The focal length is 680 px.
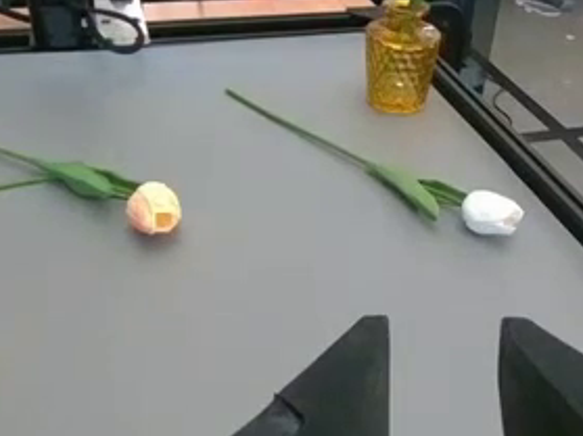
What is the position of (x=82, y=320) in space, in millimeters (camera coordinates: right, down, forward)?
(-125, 62, 429)

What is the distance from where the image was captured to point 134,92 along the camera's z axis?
2.197 ft

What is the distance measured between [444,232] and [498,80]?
236.4 centimetres

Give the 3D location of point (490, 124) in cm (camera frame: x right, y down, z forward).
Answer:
(18.5, -8.8, 60.6)

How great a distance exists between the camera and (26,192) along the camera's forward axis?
1.756ft

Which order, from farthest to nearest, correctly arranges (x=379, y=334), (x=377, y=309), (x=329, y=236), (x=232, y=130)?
1. (x=232, y=130)
2. (x=329, y=236)
3. (x=377, y=309)
4. (x=379, y=334)

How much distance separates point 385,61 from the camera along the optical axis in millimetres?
635

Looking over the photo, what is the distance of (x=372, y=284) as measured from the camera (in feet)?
1.486

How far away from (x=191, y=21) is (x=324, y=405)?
2.499ft

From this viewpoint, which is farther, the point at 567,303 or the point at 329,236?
the point at 329,236

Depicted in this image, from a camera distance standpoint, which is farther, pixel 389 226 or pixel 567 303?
pixel 389 226

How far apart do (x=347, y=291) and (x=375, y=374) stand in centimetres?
36.8

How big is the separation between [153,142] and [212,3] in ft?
1.043

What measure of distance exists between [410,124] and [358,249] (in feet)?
0.647

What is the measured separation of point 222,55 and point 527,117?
1.952m

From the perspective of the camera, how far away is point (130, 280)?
45.6 centimetres

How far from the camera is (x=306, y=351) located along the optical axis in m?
0.406

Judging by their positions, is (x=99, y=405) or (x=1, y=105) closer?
(x=99, y=405)

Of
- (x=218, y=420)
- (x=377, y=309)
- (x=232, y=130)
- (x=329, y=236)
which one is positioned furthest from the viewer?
(x=232, y=130)

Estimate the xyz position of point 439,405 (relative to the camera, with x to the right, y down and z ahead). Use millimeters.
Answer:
(84, 106, 371)

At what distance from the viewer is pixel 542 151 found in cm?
222.7

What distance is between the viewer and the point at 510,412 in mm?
92

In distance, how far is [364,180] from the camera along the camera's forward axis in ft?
1.815
